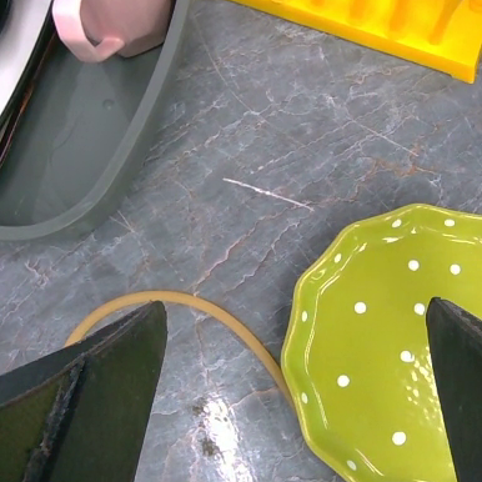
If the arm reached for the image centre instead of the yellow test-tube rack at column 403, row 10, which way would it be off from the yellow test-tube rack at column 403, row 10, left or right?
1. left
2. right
1.
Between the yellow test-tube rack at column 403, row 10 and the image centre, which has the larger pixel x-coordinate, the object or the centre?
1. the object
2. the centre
1.
